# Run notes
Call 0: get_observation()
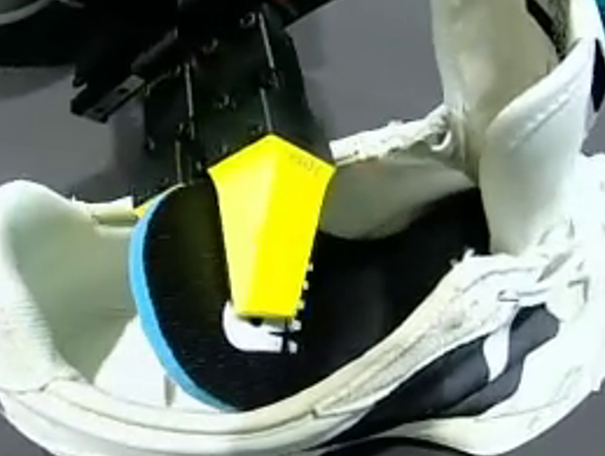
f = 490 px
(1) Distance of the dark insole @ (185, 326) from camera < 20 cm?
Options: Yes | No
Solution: Yes
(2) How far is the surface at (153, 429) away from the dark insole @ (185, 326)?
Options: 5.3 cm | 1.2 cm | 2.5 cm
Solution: 2.5 cm
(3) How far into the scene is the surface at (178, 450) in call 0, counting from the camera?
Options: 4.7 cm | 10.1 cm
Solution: 10.1 cm
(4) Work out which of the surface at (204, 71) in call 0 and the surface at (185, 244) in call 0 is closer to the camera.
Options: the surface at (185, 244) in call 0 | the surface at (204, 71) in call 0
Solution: the surface at (185, 244) in call 0
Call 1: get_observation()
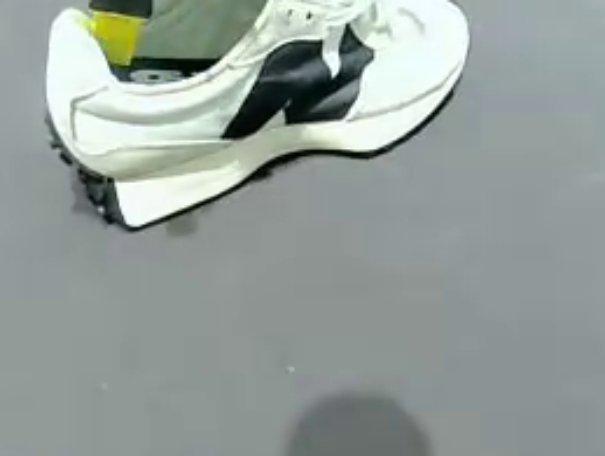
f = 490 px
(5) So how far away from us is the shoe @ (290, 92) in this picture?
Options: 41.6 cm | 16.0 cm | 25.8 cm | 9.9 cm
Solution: 25.8 cm
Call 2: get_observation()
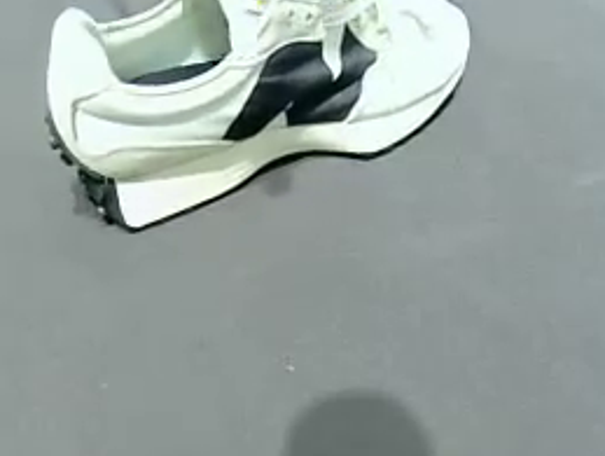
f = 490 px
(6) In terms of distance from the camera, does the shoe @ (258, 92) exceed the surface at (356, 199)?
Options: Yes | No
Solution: No
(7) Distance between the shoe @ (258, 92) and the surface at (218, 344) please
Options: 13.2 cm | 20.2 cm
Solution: 13.2 cm
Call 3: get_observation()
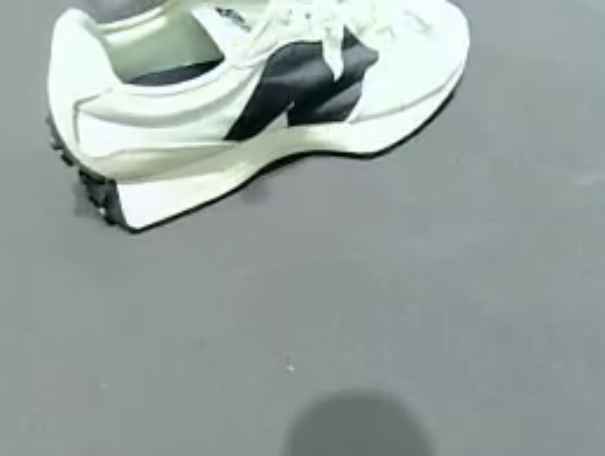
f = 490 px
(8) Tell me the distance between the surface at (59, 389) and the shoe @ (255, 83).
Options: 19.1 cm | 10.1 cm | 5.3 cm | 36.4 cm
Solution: 19.1 cm
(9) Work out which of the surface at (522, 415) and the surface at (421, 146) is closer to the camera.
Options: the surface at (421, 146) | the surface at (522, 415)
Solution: the surface at (522, 415)
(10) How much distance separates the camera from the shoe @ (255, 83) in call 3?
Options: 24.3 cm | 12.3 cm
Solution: 24.3 cm
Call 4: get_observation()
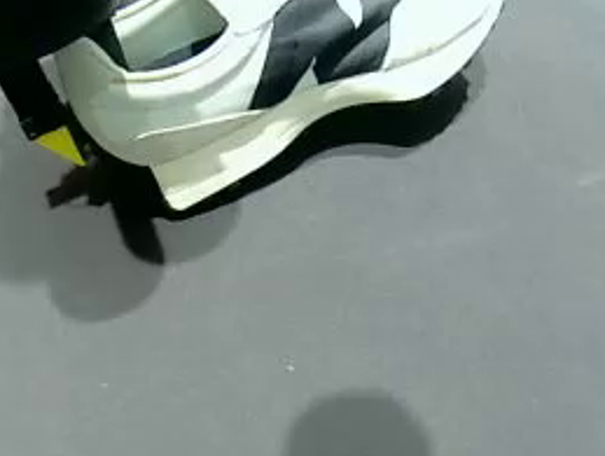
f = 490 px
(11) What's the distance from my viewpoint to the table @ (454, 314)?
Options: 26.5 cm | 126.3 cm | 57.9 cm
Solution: 26.5 cm
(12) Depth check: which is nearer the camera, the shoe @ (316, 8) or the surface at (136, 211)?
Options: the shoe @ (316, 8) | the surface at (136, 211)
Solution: the shoe @ (316, 8)
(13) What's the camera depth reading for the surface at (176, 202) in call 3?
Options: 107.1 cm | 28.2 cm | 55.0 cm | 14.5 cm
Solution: 28.2 cm
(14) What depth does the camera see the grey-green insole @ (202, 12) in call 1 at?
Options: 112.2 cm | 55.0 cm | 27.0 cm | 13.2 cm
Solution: 27.0 cm
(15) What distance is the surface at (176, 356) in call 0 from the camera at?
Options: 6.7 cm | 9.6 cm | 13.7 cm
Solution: 9.6 cm
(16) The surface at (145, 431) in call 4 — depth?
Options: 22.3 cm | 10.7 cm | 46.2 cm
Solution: 22.3 cm
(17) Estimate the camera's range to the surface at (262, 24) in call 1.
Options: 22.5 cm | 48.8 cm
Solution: 22.5 cm
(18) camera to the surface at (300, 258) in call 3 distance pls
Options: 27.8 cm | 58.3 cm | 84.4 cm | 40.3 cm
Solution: 27.8 cm
